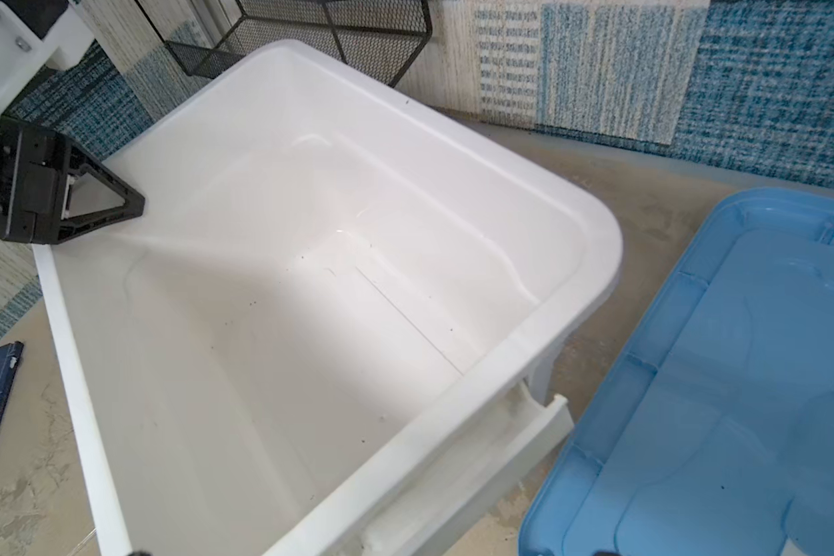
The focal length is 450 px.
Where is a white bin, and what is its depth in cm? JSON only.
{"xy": [306, 331], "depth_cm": 39.9}
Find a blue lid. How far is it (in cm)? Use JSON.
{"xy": [763, 431], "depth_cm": 27.1}
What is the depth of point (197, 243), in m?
0.391
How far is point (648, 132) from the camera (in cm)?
42.5
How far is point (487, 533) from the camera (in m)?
0.294
